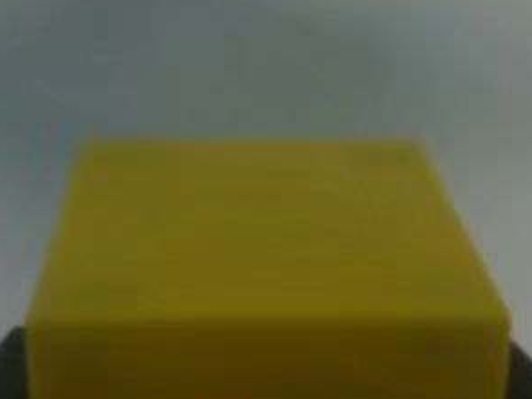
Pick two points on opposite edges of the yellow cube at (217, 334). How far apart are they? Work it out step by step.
True size ≈ 4.6 cm
Edge pixels: (27, 334), (509, 334)
Size in the image = 509 − 27 = 482 px
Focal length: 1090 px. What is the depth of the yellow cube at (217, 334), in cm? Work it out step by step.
Depth = focal length × true size / size in the image = 1090 × 4.6 / 482 = 10.4 cm
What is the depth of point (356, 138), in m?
0.211
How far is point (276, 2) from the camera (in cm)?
20.6
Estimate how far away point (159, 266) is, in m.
0.108
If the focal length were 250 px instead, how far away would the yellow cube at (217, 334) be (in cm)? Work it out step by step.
Depth = focal length × true size / size in the image = 250 × 4.6 / 482 = 2.4 cm
